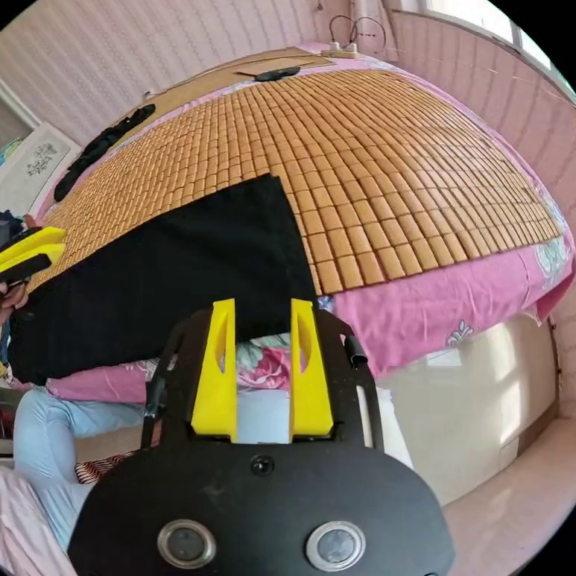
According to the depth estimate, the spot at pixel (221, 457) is 0.04 m from the camera.
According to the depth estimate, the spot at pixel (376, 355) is 0.23 m from the camera.
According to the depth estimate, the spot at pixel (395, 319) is 0.23 m from the camera.
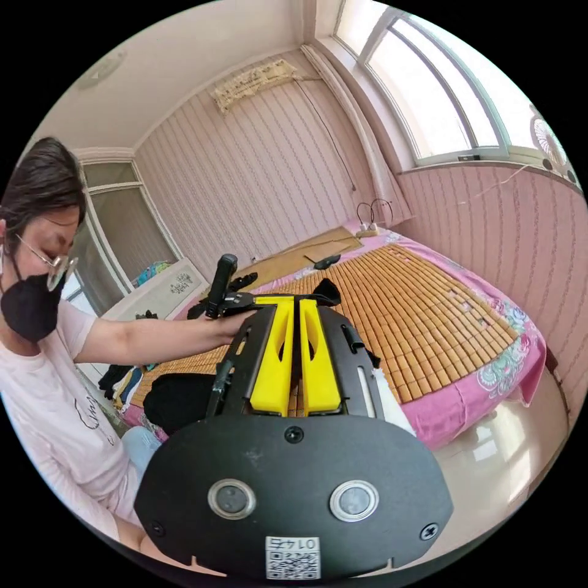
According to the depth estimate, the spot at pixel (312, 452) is 0.04 m from the camera.
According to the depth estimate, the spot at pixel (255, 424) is 0.05 m from the camera.
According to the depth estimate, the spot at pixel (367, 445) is 0.04 m from the camera.
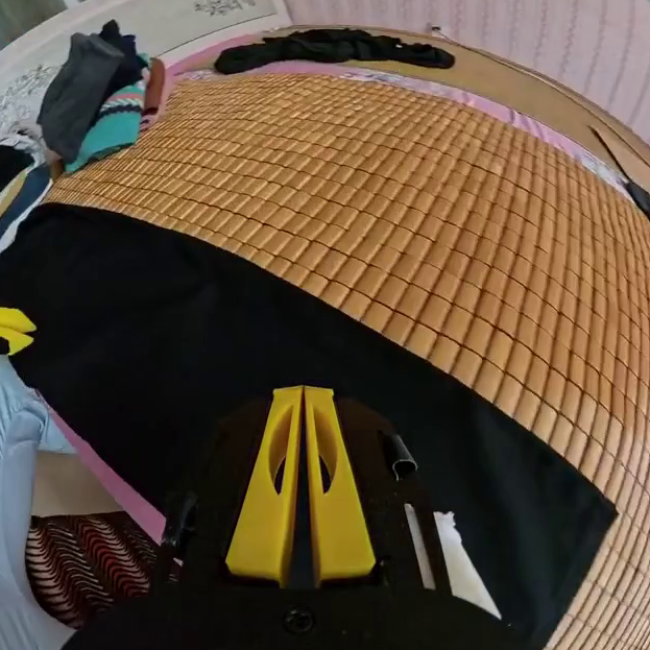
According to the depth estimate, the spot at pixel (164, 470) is 0.22 m from the camera.
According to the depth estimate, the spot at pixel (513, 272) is 0.33 m from the camera.
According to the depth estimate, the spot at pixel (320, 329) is 0.30 m from the camera.
